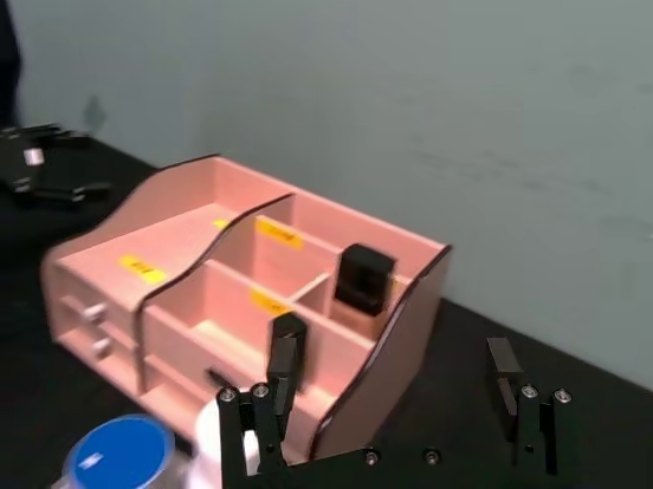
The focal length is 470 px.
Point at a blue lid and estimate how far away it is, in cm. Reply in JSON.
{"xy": [112, 454], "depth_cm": 27.0}
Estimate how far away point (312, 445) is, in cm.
26.5
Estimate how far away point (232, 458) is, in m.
0.12
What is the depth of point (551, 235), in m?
0.50
